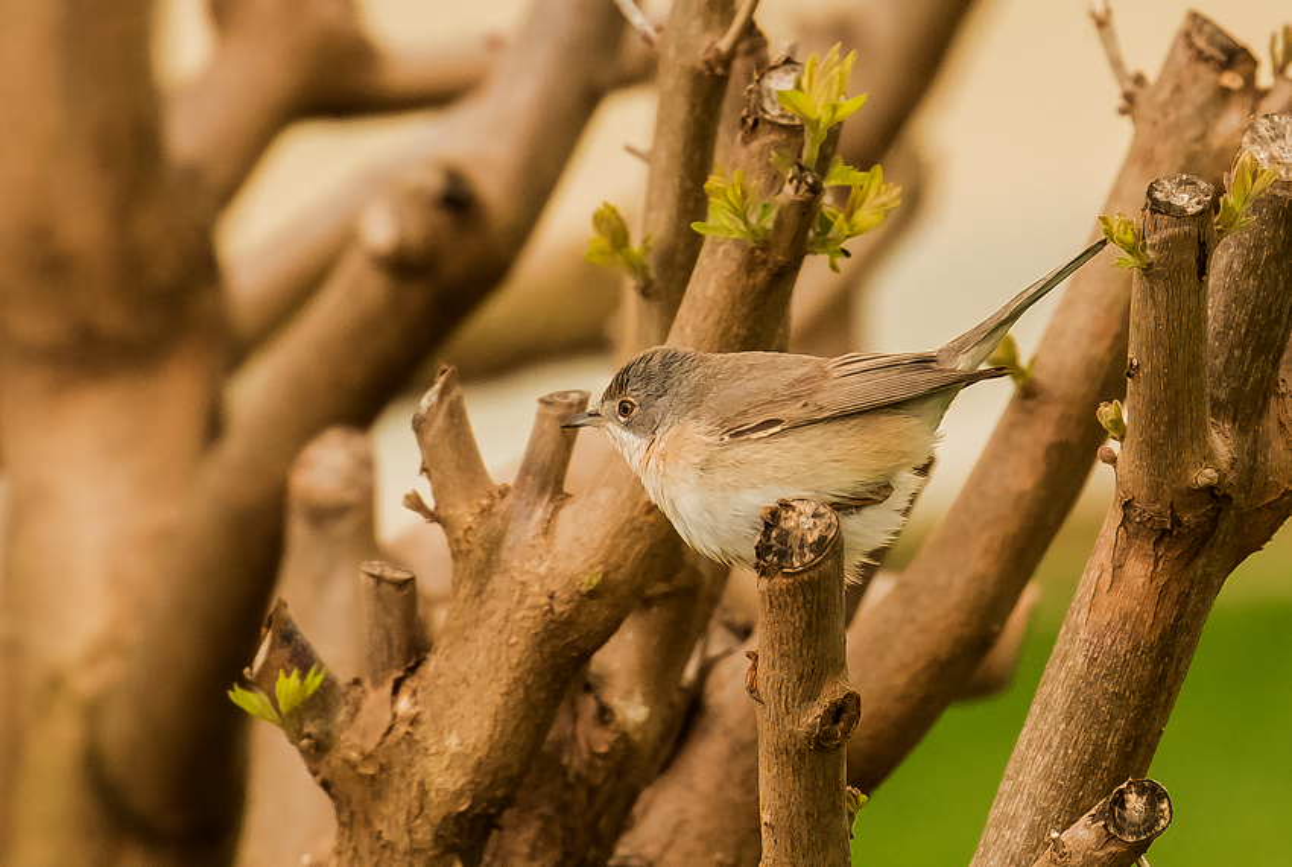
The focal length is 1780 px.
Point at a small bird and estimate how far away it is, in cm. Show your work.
Position in the image: (792, 432)
Edges: (564, 423), (1102, 245)
Apparent span = sqrt((1102 - 564)^2 + (423 - 245)^2) = 567 px
Physical span: about 12.0 cm
Depth = focal length * physical span / apparent span = 1780 * 12.0 / 567 = 37.7 cm
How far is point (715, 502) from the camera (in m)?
0.37
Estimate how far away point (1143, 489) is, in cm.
34.7
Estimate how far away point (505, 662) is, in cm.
41.0
